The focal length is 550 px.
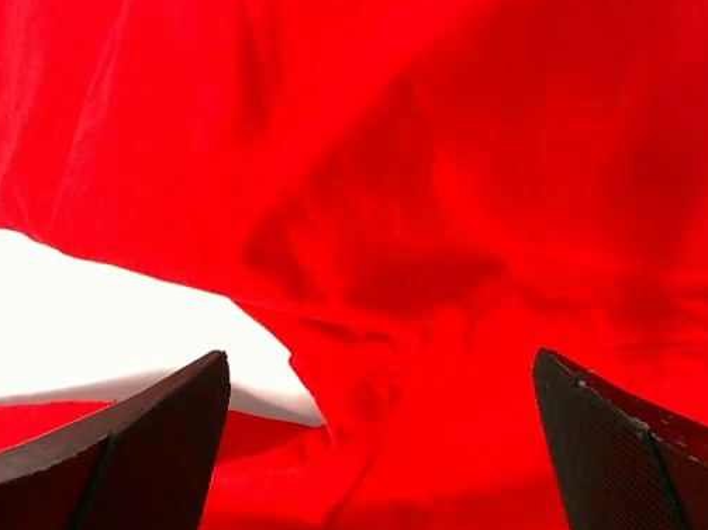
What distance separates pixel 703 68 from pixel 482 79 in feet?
0.209

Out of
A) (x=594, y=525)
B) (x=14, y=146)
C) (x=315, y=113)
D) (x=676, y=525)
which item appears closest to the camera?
(x=676, y=525)

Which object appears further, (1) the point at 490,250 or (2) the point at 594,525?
(1) the point at 490,250

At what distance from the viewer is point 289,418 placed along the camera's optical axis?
0.880 feet

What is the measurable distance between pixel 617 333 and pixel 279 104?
0.459ft

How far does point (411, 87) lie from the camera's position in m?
0.159

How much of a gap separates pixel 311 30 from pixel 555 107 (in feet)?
0.247

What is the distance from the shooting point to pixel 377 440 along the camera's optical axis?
23.9cm

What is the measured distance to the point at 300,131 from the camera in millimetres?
168

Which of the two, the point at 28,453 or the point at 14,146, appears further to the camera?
the point at 14,146

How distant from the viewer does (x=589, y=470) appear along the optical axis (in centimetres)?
10.6

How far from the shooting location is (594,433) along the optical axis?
0.341ft

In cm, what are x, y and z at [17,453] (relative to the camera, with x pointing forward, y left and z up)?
(8.5, 5.1, -2.9)

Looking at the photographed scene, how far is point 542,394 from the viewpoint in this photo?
140 mm

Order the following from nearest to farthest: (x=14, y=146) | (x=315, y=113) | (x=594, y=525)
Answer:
1. (x=594, y=525)
2. (x=315, y=113)
3. (x=14, y=146)

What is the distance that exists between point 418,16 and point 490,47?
0.022 m

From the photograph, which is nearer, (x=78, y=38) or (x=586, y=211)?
(x=586, y=211)

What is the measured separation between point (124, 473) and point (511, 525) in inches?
7.04

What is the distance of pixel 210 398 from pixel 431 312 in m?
0.098

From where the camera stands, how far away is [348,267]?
0.617ft

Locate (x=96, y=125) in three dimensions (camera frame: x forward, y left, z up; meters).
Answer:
(0.196, 0.088, 0.048)

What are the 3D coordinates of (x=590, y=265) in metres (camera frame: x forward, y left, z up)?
(0.188, -0.083, 0.000)

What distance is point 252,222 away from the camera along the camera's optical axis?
0.574ft
